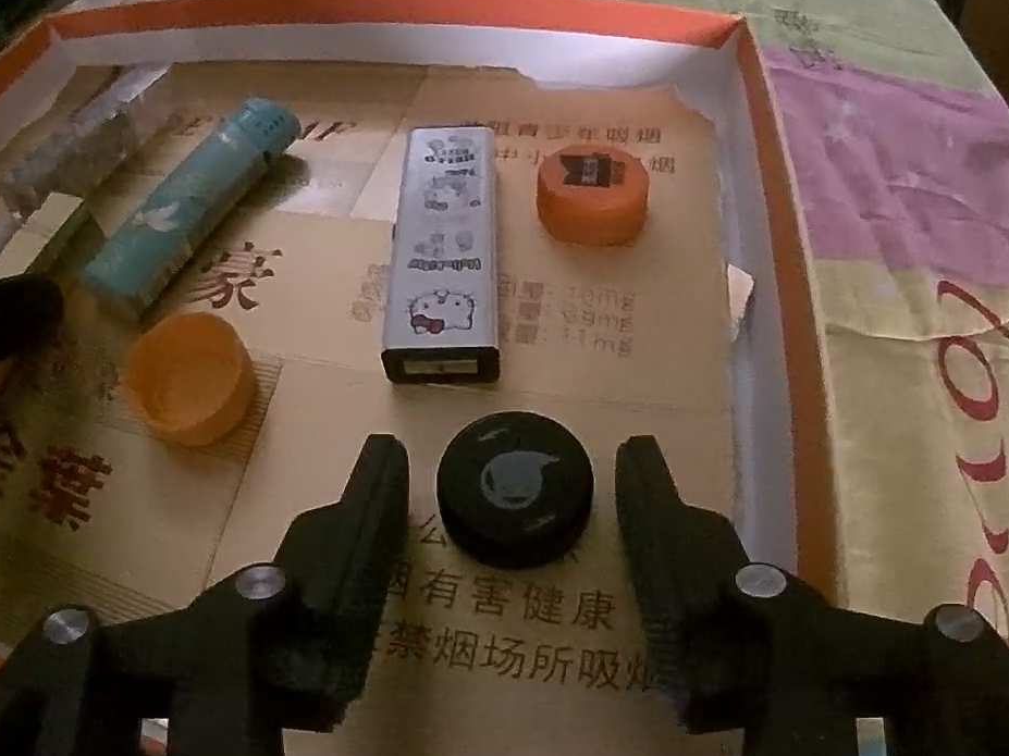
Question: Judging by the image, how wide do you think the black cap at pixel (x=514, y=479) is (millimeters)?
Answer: 29 mm

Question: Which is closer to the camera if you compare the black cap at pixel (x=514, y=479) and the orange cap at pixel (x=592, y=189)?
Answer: the black cap

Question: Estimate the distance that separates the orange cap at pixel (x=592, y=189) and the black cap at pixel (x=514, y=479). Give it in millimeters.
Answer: 81 mm

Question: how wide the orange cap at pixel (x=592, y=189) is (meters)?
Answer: 0.028 m

